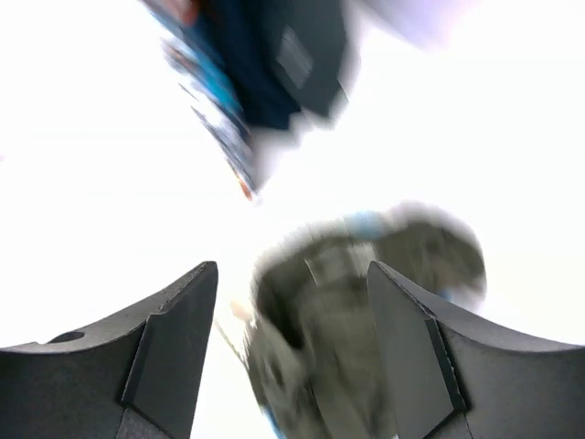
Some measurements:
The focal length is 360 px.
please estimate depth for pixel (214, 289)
0.144 meters
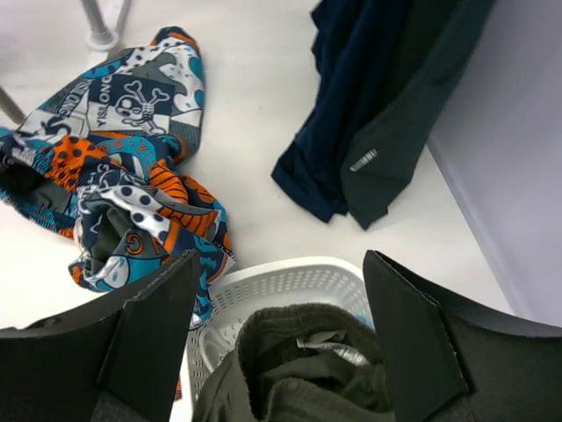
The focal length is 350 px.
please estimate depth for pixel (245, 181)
0.550 meters
